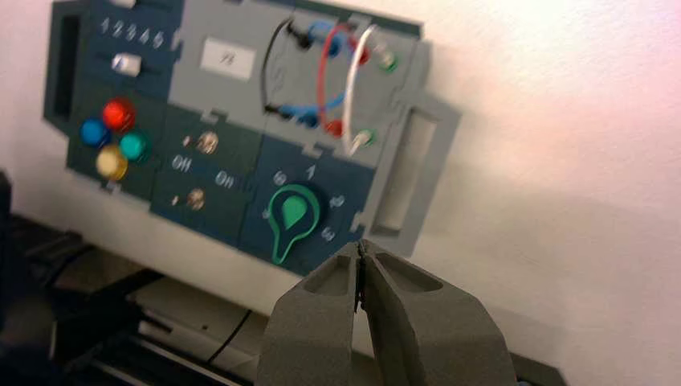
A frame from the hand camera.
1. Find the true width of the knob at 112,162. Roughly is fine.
~0.03 m
